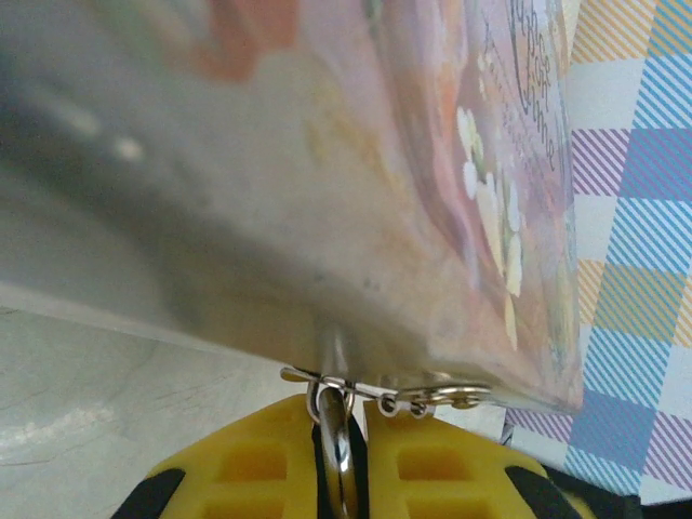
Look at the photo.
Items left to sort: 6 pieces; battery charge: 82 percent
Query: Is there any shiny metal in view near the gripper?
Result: Yes, there are shiny metal pieces by the gripper.
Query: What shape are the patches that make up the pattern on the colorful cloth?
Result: Squares and rectangles
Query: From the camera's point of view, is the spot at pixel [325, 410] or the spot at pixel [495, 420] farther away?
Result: The spot at pixel [495, 420].
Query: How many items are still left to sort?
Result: 6 pieces
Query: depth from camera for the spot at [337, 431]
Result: 6.9 centimetres.
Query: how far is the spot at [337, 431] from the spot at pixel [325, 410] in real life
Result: 0.4 centimetres.
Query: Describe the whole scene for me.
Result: A large, glossy object with a pastel floral design fills much of the view, with small metal loops at its lower edge. Yellow and black gripper fingers reach in from the bottom. A pale surface is on the left, and a checked cloth in blue, purple, orange and white is on the right.
